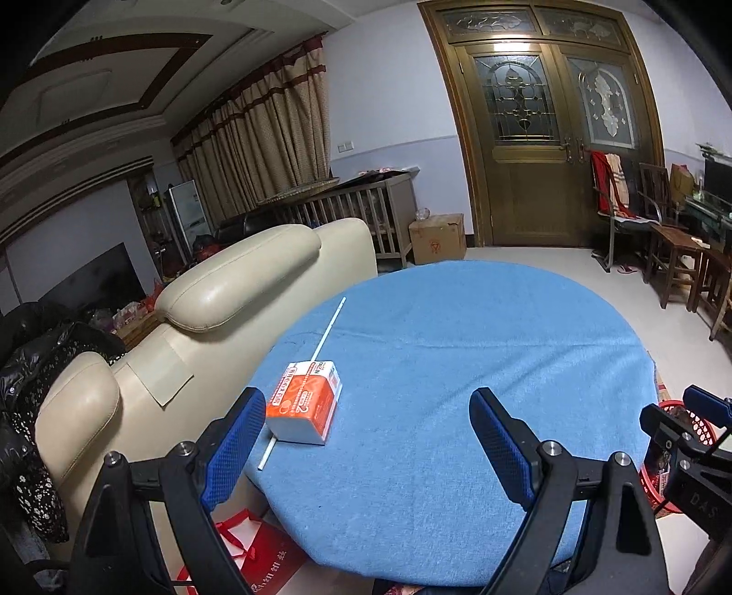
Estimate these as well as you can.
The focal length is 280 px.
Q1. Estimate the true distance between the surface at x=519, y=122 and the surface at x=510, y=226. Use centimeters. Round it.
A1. About 106 cm.

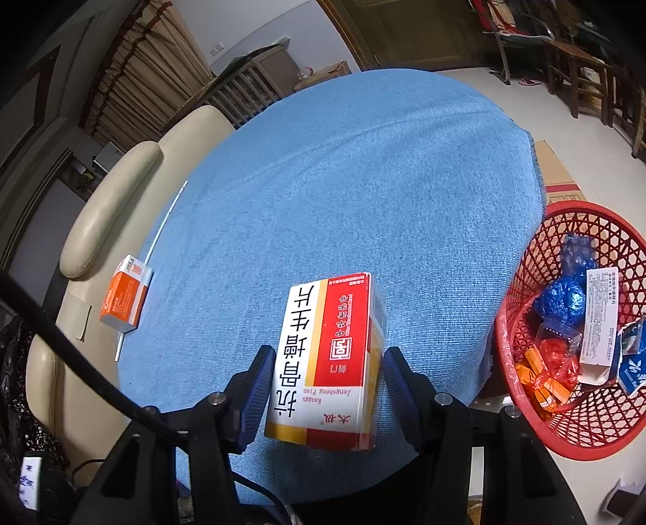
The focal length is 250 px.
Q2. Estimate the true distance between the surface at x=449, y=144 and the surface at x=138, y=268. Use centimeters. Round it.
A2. About 54 cm.

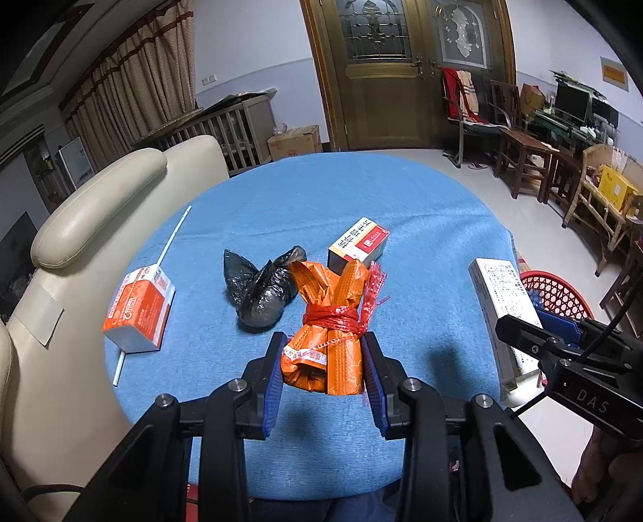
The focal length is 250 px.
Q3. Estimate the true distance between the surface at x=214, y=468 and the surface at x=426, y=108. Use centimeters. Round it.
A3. About 291 cm.

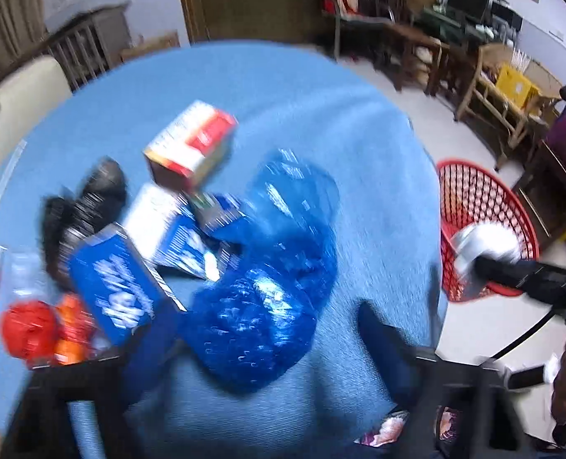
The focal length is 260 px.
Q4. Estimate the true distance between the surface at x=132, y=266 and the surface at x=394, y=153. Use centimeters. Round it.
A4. About 27 cm.

